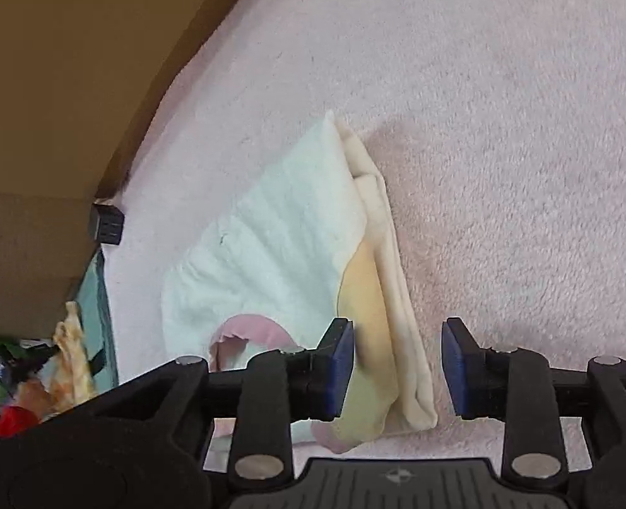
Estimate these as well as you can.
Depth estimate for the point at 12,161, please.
45.9 centimeters
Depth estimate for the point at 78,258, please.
74.8 centimeters
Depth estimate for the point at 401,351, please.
16.1 centimeters
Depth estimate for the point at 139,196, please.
51.0 centimeters
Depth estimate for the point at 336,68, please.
24.5 centimeters
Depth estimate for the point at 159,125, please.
46.1 centimeters
